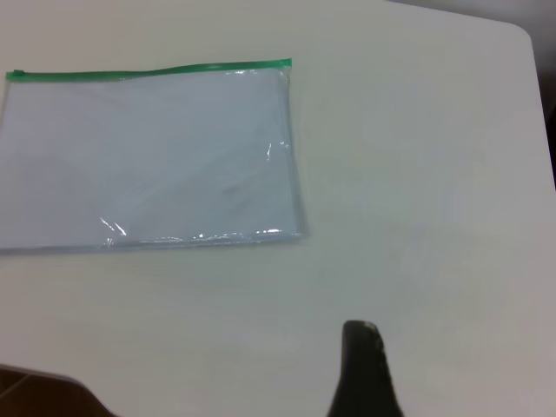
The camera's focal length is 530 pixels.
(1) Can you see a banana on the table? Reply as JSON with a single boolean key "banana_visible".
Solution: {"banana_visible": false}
(2) What's the as-the-crow-flies distance from the spot at (298,275) to the spot at (368,121), in centimetres?
Solution: 21.4
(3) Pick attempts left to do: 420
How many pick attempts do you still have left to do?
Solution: I have 420 pick attempts left to do.
(4) Compute the norm of the vector from the spot at (345,218) to the bag at pixel (148,156). (in centimetres)
Solution: 21.6
(5) Estimate the distance from the camera to the bag at pixel (148,156). (in centimetres)
Solution: 55.6
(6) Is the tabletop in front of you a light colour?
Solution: Yes, the tabletop is white.
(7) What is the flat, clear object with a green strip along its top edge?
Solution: It is a clear plastic zip pouch with a green zip.
